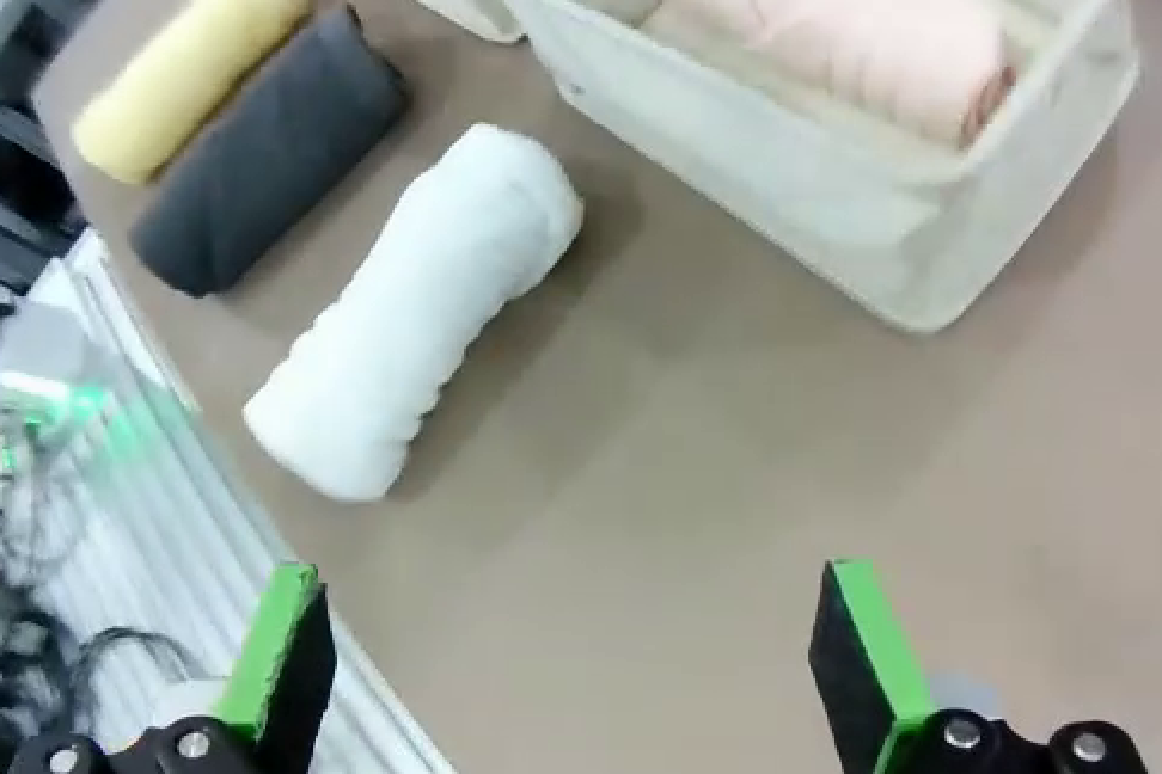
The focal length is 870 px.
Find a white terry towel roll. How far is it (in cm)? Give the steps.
Location: (422, 309)
Edge pixels: (296, 474), (542, 144)
Size in pixels = sqrt((542 - 296)^2 + (474 - 144)^2) = 412 px
Physical size ≈ 20.9 cm
Depth = focal length * physical size / size in pixels = 870 * 20.9 / 412 = 44.1 cm
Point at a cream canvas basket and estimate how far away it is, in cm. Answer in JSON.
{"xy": [849, 211], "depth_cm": 32.4}
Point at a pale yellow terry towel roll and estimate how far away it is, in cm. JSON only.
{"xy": [187, 65], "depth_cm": 58.7}
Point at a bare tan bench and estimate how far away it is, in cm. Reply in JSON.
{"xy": [897, 474], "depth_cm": 38.2}
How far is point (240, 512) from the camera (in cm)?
69.9
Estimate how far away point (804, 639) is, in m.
0.375
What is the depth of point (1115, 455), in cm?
34.5
